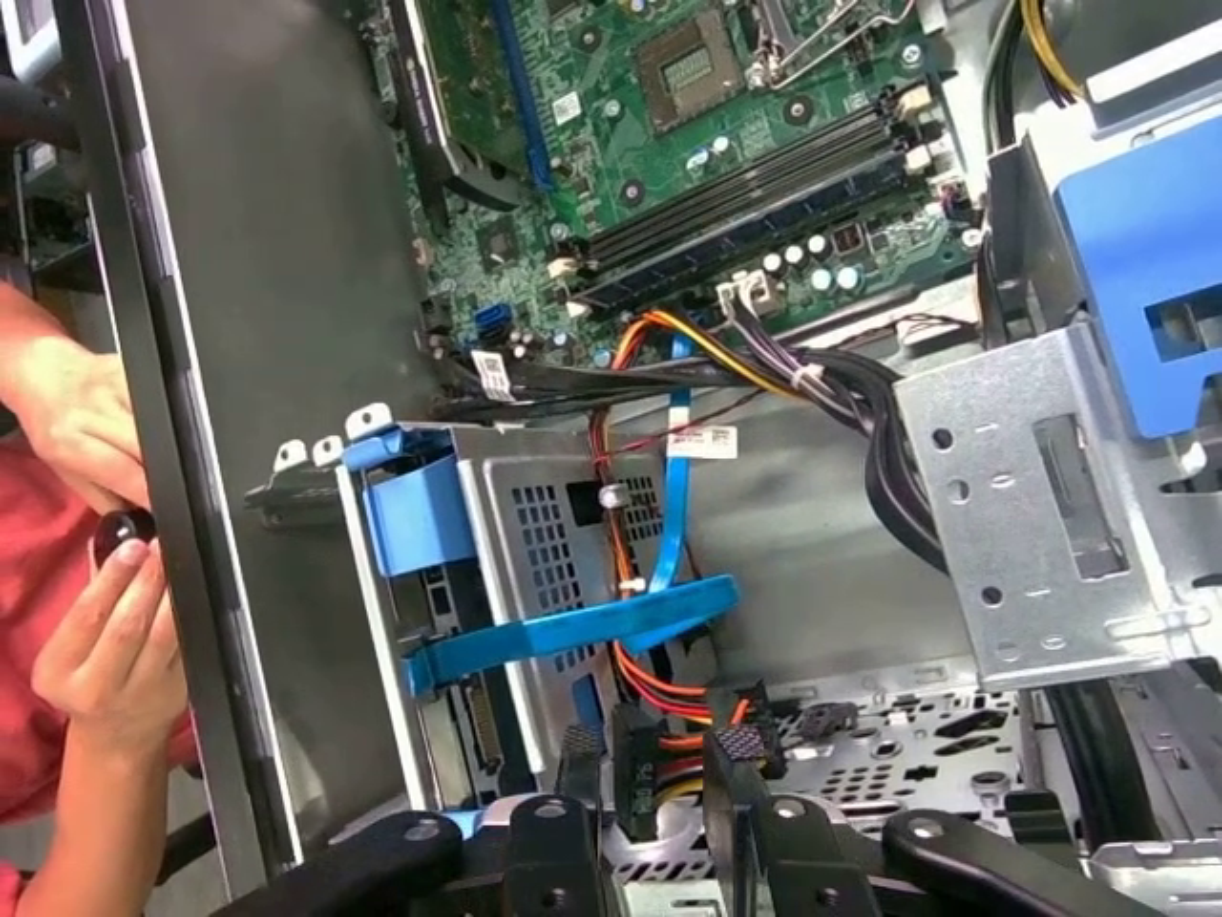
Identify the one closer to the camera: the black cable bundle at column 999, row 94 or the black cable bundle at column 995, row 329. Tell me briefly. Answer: I'd say the black cable bundle at column 995, row 329.
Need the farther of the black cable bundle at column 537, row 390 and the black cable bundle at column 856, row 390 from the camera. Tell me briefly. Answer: The black cable bundle at column 537, row 390 is more distant.
